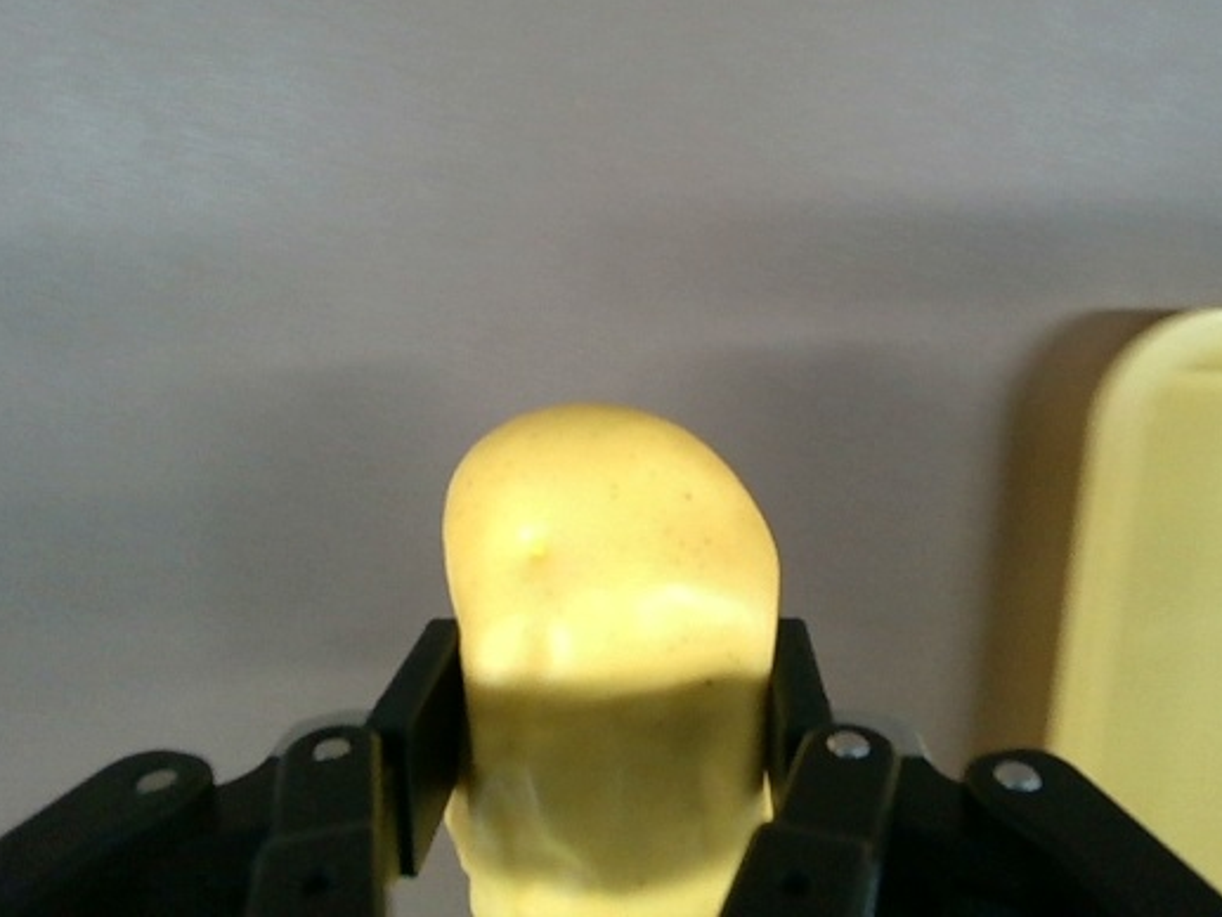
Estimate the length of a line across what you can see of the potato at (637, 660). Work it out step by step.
True span ≈ 4.7 cm
Endpoints: (462, 660), (774, 660)
Span in the image = 774 - 462 = 312 px
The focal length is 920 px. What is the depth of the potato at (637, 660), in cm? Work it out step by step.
Depth = focal length × true span / span in the image = 920 × 4.7 / 312 = 13.9 cm
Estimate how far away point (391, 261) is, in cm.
26.4
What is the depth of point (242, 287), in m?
0.26
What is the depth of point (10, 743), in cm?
28.2
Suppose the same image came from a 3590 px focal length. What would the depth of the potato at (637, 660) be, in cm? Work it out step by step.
Depth = focal length × true span / span in the image = 3590 × 4.7 / 312 = 54.1 cm
